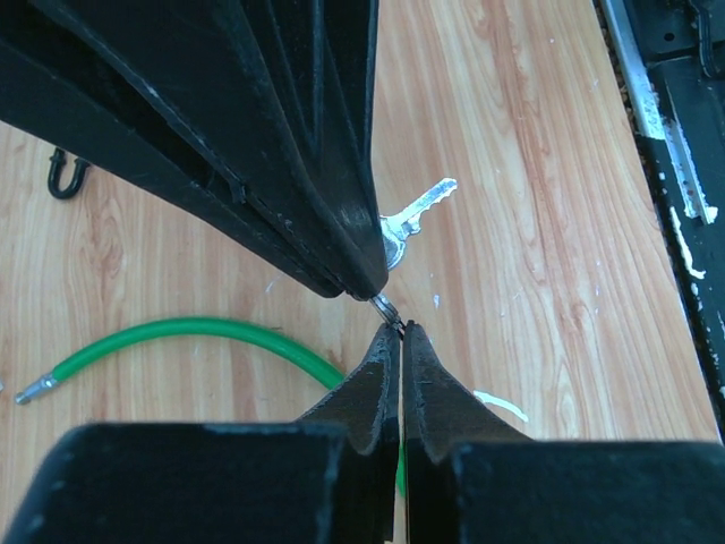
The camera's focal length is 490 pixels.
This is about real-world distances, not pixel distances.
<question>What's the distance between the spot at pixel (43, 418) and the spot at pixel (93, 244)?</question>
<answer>Looks like 12.2 cm.</answer>
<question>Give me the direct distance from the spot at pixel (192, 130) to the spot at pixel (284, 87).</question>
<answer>It's about 1.4 cm.</answer>
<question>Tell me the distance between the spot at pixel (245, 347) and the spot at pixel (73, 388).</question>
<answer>Approximately 12.5 cm.</answer>
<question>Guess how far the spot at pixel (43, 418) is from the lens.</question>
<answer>Its depth is about 34.4 cm.</answer>
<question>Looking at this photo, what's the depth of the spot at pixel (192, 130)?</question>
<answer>The depth is 6.9 cm.</answer>
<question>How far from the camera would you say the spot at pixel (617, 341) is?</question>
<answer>Depth: 26.4 cm.</answer>
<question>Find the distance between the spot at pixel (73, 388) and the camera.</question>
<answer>Depth: 34.5 cm.</answer>
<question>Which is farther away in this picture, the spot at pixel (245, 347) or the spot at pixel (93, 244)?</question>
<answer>The spot at pixel (93, 244), it's more distant.</answer>
